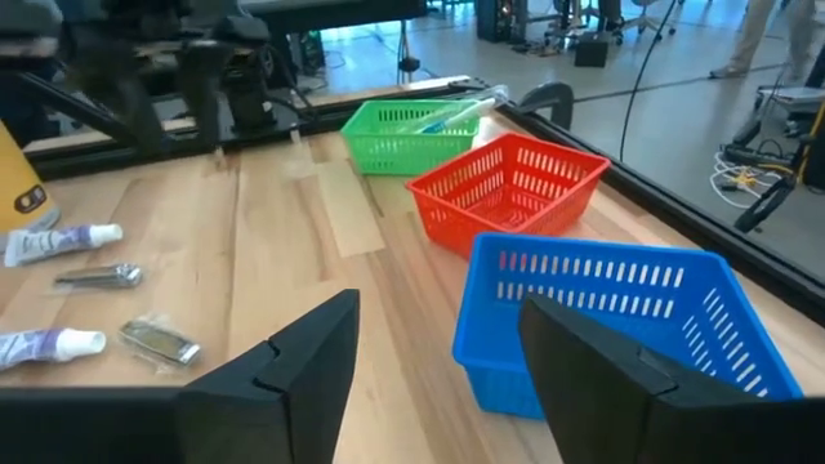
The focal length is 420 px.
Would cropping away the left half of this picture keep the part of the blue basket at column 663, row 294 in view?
Yes
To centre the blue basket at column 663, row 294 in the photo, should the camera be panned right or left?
Right
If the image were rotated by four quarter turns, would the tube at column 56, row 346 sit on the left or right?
Left
